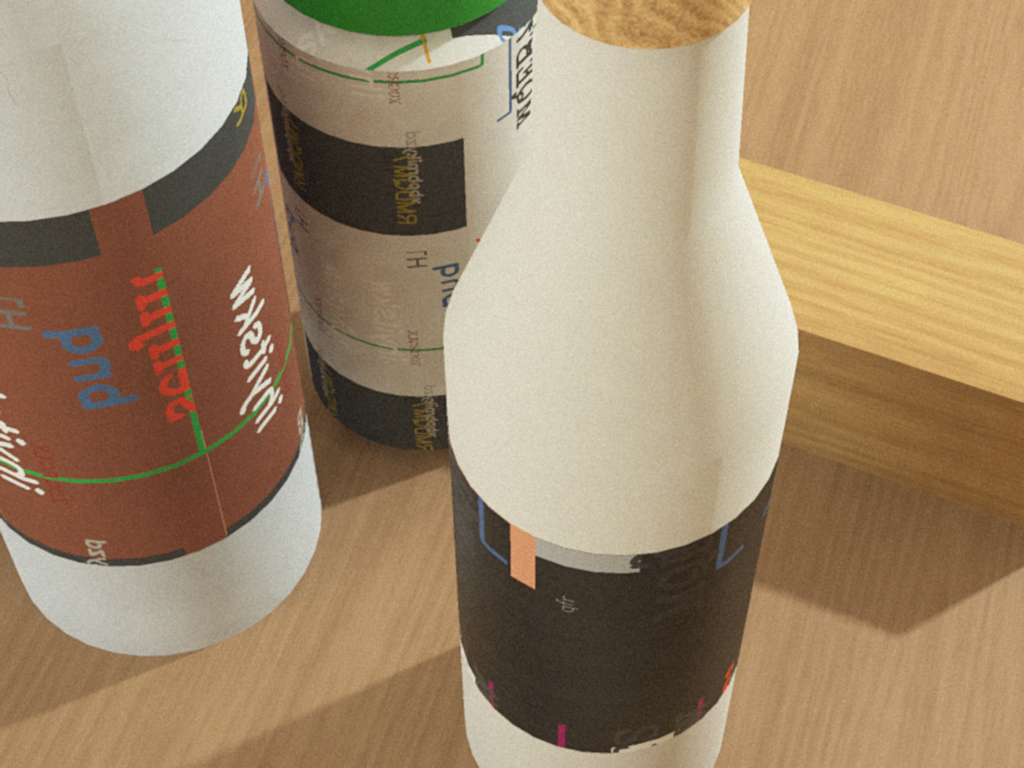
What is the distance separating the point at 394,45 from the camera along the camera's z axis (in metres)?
0.344

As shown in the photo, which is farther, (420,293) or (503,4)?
(420,293)

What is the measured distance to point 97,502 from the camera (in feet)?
1.199

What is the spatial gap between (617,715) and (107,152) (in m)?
0.145

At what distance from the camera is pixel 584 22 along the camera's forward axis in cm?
22.9

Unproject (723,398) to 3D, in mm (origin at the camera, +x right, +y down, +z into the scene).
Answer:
(33, 2, 277)

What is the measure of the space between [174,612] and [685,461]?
6.55 inches

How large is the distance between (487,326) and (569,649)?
7.5 cm

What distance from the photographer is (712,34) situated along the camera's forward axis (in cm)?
23.0

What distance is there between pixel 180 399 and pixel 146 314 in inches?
1.09

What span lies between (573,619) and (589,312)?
0.244 feet

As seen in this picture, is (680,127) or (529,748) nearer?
(680,127)

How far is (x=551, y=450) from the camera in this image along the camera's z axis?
0.919ft

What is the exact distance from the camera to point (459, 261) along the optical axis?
39.2cm

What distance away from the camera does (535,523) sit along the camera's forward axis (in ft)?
0.975

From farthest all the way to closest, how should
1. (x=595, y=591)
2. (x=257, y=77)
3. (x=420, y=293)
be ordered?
(x=257, y=77) → (x=420, y=293) → (x=595, y=591)

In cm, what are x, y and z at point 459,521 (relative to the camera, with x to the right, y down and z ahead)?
(-1.0, 2.5, 32.6)

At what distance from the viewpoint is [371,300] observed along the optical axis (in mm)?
402

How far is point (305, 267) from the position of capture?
411 millimetres

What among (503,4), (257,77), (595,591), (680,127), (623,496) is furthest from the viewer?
(257,77)

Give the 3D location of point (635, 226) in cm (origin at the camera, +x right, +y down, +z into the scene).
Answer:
(1.8, -2.3, 25.5)

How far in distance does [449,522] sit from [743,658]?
0.080m

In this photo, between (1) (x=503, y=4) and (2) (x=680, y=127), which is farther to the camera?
(1) (x=503, y=4)
